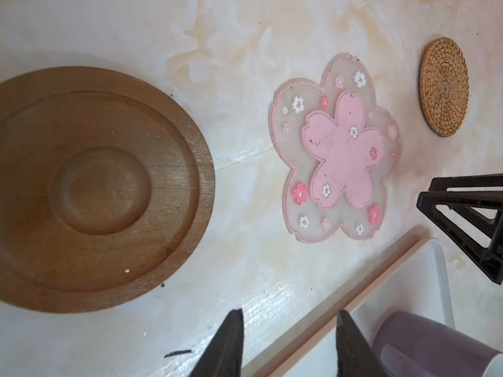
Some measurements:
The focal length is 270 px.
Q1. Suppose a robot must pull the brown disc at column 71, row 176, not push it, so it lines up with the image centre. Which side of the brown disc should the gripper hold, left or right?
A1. Right

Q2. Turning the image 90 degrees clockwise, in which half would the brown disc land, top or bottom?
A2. Top

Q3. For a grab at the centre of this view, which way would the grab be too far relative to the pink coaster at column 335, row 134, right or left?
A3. Left

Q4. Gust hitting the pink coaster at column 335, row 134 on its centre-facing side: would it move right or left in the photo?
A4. Right

